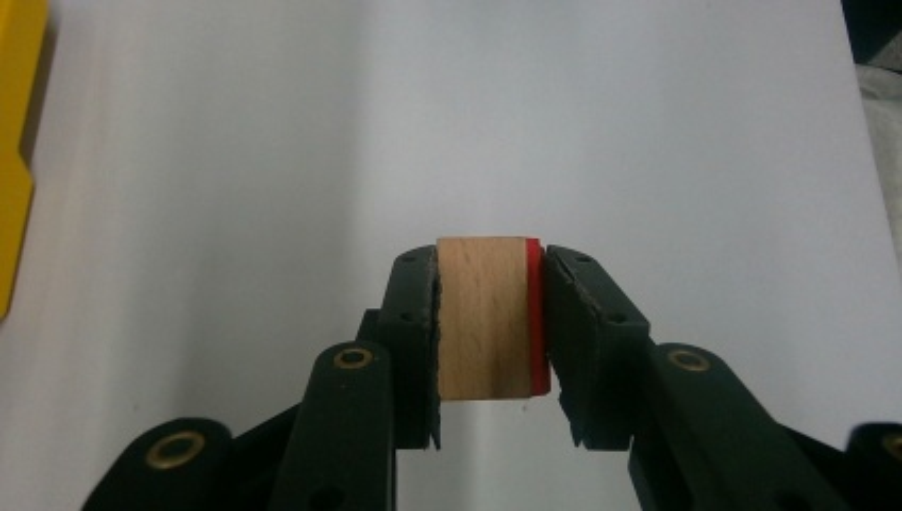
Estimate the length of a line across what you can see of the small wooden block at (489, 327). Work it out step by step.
True size ≈ 2.9 cm
Opposite edges: (486, 239), (492, 399)
Size in the image = sqrt((492 - 486)^2 + (399 - 239)^2) = 160 px
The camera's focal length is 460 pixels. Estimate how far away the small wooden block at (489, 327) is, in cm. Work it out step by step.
Depth = focal length * true size / size in the image = 460 * 2.9 / 160 = 8.3 cm
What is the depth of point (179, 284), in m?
0.16
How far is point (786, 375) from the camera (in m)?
0.15
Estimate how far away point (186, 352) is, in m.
0.15
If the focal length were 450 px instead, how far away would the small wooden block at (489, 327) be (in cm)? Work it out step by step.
Depth = focal length * true size / size in the image = 450 * 2.9 / 160 = 8.2 cm
